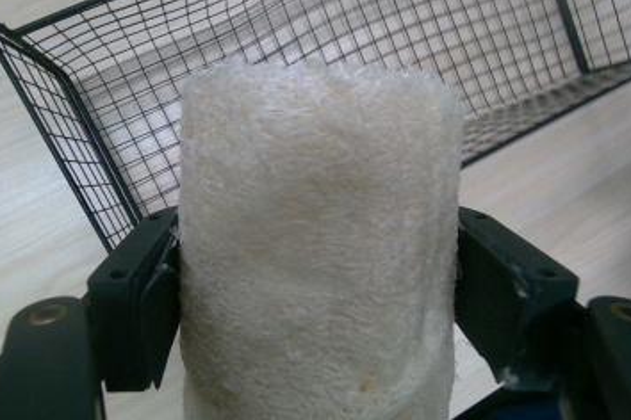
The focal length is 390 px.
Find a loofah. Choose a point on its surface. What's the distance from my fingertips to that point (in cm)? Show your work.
Where the fingertips would meet: pixel (309, 232), depth ~ 11.4 cm
Loofah: pixel (318, 241), depth ~ 6.9 cm
Forward = object depth - fingertip depth = 6.9 - 11.4 = -4.5 cm
Right of the fingertips ~ -0.2 cm
Down from the fingertips ~ -0.1 cm
Straight-line distance = sqrt(forward**2 + right**2 + down**2) = sqrt((-4.5)**2 + (-0.2)**2 + (-0.1)**2) = 4.5 cm
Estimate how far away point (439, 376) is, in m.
0.078
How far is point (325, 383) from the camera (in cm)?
7.1
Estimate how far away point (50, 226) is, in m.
0.242
